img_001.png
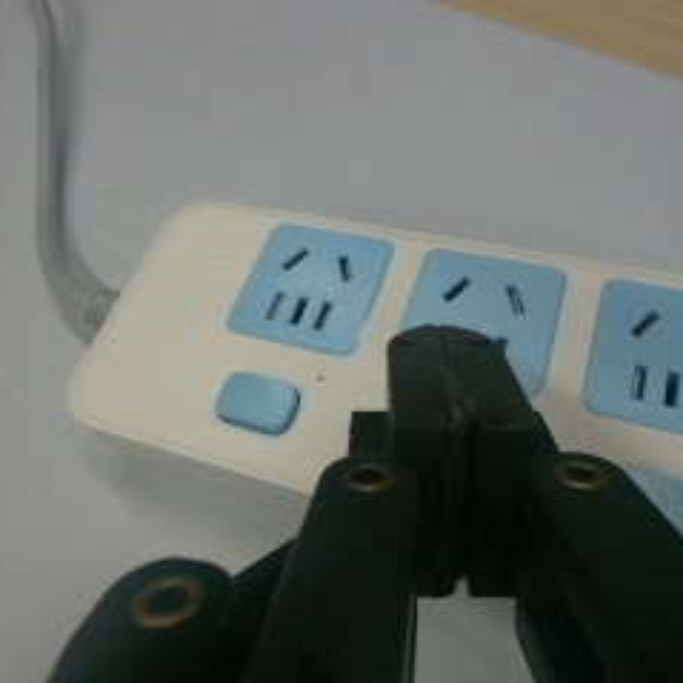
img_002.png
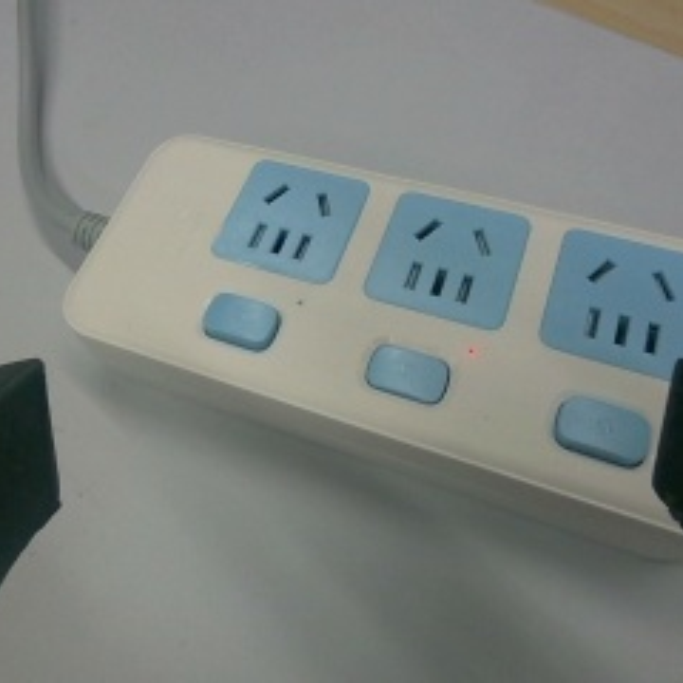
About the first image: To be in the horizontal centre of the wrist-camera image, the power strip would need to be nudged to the right.
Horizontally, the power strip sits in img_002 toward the right.
